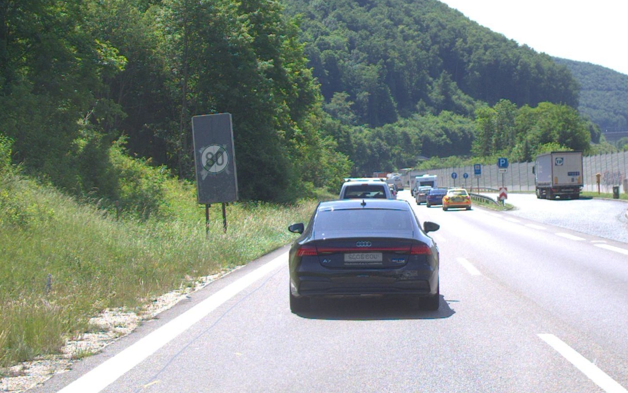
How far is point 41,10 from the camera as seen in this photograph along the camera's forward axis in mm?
45040

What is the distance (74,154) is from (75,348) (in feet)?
90.6

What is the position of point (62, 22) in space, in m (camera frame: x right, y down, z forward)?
(-7.75, -5.32, 47.02)

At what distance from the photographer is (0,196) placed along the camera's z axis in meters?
31.4

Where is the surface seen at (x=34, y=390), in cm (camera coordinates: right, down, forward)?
(-222, 153, 1214)

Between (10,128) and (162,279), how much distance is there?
14.6 meters

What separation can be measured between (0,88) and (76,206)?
330 inches

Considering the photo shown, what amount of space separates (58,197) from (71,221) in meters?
2.02

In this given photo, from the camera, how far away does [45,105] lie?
139 feet

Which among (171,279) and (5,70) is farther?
(5,70)

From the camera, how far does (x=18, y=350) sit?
1425cm

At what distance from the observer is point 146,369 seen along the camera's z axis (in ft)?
43.3

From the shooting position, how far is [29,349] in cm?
1453

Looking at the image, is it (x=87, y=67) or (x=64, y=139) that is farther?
(x=87, y=67)

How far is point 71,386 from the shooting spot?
12.1 m

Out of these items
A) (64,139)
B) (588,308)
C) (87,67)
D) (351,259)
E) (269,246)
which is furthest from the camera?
(87,67)

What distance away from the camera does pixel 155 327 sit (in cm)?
1729

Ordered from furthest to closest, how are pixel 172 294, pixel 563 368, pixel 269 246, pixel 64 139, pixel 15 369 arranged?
1. pixel 64 139
2. pixel 269 246
3. pixel 172 294
4. pixel 15 369
5. pixel 563 368

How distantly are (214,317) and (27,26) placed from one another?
1094 inches

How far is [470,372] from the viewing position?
1287 centimetres

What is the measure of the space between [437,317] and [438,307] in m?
0.14

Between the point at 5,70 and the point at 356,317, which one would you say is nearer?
the point at 356,317

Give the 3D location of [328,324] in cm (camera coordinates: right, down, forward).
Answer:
(16, 145, 1738)
